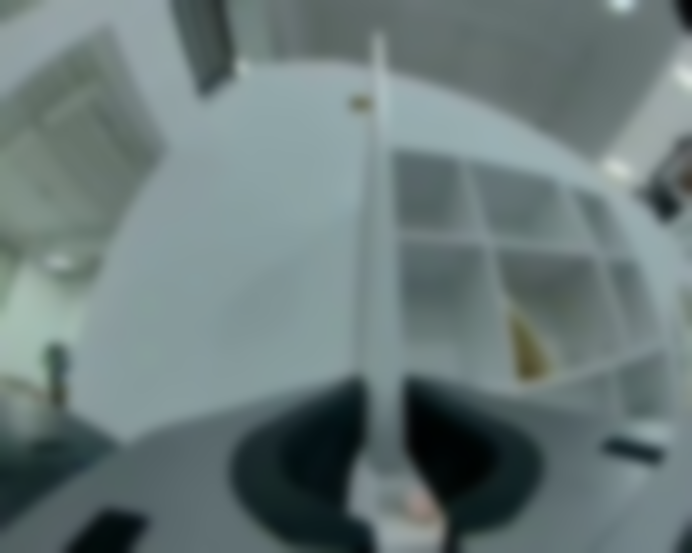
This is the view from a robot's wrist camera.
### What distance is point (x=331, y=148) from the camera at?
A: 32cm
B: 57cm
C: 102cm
C: 102cm

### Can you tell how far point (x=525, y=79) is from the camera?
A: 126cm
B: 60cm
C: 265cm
C: 265cm

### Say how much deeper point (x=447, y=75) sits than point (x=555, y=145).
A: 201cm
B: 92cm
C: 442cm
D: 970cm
A: 201cm

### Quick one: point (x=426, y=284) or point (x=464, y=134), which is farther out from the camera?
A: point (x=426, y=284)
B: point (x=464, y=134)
B: point (x=464, y=134)

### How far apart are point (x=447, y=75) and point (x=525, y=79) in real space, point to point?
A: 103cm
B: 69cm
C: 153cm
C: 153cm

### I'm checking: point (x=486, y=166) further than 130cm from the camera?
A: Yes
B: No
B: No

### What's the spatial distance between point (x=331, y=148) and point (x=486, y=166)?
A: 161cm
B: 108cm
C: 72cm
C: 72cm

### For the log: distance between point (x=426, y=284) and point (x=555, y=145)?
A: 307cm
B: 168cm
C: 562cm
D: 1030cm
B: 168cm

